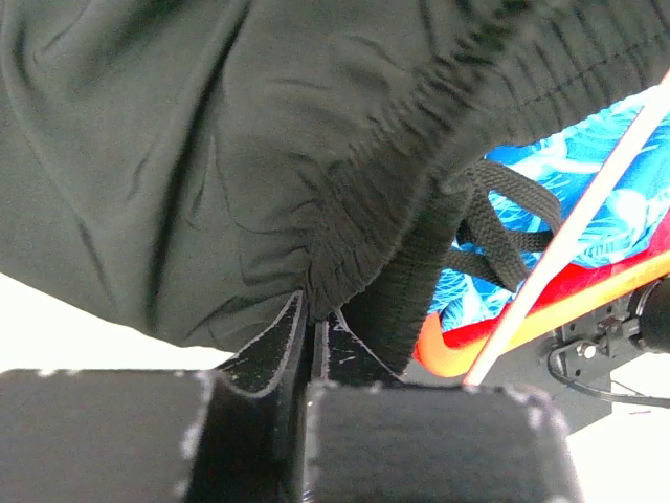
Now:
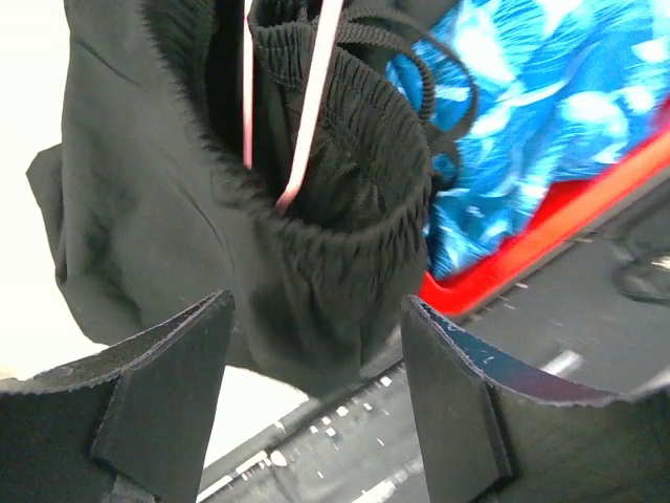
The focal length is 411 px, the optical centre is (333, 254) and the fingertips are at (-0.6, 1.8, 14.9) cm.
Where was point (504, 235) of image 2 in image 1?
[508, 300]
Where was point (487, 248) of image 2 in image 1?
[491, 311]
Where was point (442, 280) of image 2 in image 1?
[447, 335]
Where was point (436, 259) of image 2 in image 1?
[448, 312]
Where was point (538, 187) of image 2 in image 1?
[555, 263]
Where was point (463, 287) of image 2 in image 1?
[465, 350]
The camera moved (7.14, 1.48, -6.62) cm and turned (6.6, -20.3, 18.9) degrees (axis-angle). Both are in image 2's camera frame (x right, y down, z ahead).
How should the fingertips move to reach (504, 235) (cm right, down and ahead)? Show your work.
Match in image 1: (508, 300)
Lens distortion: small
Corrected for the turn = (508, 300) rotated by (-6.6, 20.3, -18.9) degrees = (740, 262)
Disparity in x = 740 - 504 = 236 px
Pixels from centre = 740 - 333 = 407 px
Depth = (focal length × move right - pixels from centre × move ahead) / disparity = (411 × 7.14 - 407 × (-6.62)) / 236 = (2934.54 - (-2694.34)) / 236 = 5628.88 / 236 = 23.9 cm
Right of the camera = (x - centre x) × depth / focal length = (504 - 333) × 23.9 / 411 = 9.9 cm
Down from the camera = (y - centre y) × depth / focal length = (235 - 254) × 23.9 / 411 = -1.1 cm
From the fingertips = (right, down, depth) - fingertips = (9.9, -1.1, 23.9) - (-0.6, 1.8, 14.9) = (10.5, -2.9, 9.0) cm
Would closing now pinch that exact spot? no
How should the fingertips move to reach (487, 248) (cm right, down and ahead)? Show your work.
Match in image 1: (491, 311)
Lens distortion: small
Corrected for the turn = (491, 311) rotated by (-6.6, 20.3, -18.9) degrees = (720, 282)
Disparity in x = 720 - 487 = 233 px
Pixels from centre = 720 - 333 = 387 px
Depth = (focal length × move right - pixels from centre × move ahead) / disparity = (411 × 7.14 - 387 × (-6.62)) / 233 = (2934.54 - (-2561.94)) / 233 = 5496.48 / 233 = 23.6 cm
Right of the camera = (x - centre x) × depth / focal length = (487 - 333) × 23.6 / 411 = 8.8 cm
Down from the camera = (y - centre y) × depth / focal length = (248 - 254) × 23.6 / 411 = -0.3 cm
From the fingertips = (right, down, depth) - fingertips = (8.8, -0.3, 23.6) - (-0.6, 1.8, 14.9) = (9.4, -2.1, 8.7) cm
Would closing now pinch that exact spot? no
